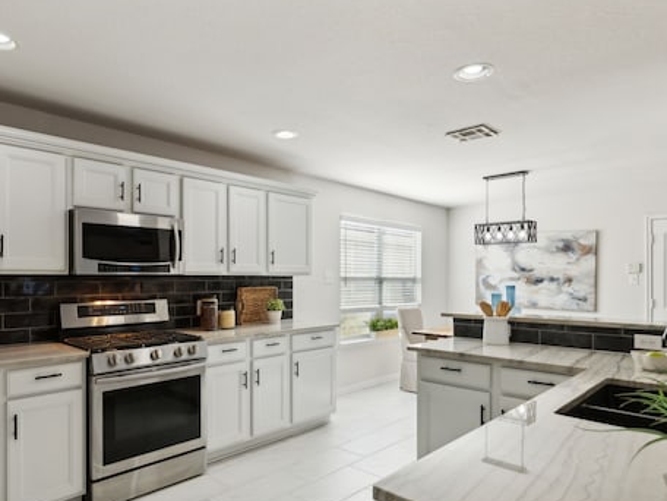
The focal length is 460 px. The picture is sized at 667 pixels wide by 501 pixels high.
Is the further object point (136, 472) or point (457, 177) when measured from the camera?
point (457, 177)

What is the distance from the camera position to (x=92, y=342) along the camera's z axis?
2.84 metres

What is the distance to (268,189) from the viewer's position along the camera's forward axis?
4.07m

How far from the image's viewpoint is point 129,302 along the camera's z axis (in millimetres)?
3318

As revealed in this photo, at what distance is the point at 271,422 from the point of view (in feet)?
11.9

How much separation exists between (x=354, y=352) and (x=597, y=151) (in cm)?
313

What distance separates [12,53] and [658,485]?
9.73ft

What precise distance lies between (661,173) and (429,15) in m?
4.28

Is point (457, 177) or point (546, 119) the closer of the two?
point (546, 119)

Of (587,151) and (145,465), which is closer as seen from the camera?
(145,465)

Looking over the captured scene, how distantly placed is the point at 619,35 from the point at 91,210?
9.74 ft

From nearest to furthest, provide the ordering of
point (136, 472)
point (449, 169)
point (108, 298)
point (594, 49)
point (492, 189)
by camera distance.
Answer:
point (594, 49)
point (136, 472)
point (108, 298)
point (449, 169)
point (492, 189)

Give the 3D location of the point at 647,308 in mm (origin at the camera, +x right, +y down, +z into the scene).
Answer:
(3591, 678, 5522)

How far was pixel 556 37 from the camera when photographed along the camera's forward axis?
7.12 feet

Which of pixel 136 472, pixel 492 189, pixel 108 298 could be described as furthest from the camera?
pixel 492 189

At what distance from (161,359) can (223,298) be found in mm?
1212

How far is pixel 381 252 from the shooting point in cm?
602

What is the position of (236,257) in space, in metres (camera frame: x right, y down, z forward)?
(-0.82, 0.06, 3.78)

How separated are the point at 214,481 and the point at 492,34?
9.96 feet

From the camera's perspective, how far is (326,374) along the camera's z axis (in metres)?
4.16

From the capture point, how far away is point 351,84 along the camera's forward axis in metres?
2.63

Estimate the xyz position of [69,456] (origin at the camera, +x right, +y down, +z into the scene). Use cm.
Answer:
(-151, 118, 249)

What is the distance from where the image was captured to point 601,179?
17.4 ft
